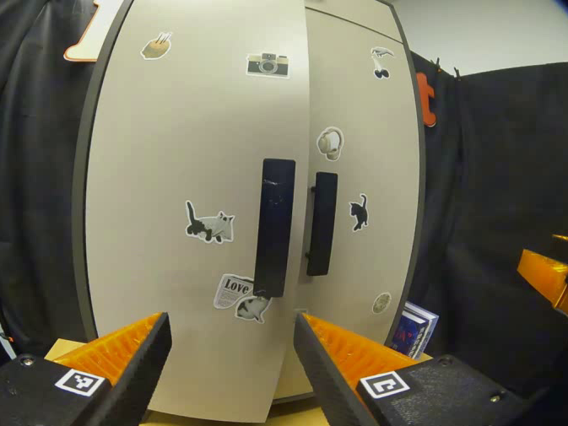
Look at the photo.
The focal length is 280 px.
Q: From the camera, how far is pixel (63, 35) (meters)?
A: 0.42
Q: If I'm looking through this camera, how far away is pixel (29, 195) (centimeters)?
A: 46
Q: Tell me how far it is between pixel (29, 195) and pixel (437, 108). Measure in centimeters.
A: 122
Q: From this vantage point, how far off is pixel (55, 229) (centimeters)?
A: 51
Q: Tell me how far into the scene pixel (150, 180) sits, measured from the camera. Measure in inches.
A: 8
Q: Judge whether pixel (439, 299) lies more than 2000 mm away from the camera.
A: No.
